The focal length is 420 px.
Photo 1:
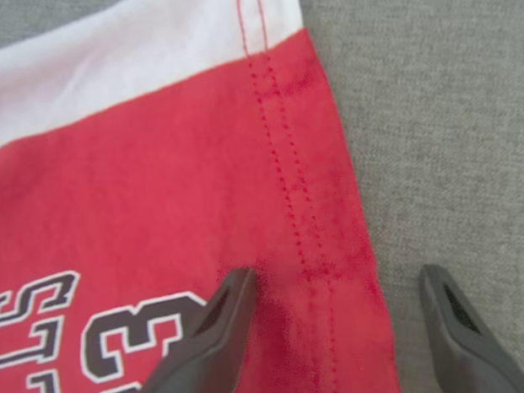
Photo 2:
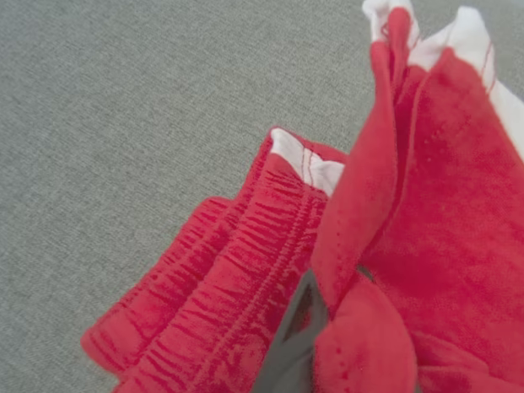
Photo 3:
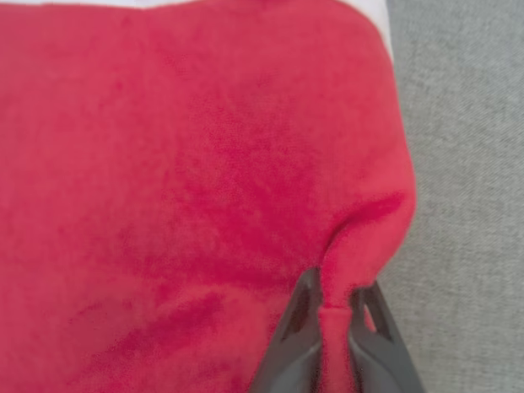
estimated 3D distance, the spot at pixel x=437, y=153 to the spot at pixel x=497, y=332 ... 3 inches
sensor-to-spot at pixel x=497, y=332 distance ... 5 inches
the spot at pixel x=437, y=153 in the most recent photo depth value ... 6 inches
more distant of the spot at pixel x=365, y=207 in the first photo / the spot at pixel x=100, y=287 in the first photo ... the spot at pixel x=100, y=287 in the first photo
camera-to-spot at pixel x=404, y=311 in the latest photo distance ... 5 inches
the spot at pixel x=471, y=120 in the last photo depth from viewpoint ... 6 inches
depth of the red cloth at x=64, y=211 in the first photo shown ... 6 inches
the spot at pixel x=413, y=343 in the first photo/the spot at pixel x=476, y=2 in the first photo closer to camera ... the spot at pixel x=413, y=343 in the first photo
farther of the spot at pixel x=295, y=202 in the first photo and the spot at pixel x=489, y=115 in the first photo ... the spot at pixel x=295, y=202 in the first photo
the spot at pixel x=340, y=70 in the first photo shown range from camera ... 5 inches
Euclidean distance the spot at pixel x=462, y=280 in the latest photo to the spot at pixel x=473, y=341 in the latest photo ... 1 inch
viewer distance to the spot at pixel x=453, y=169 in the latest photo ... 6 inches
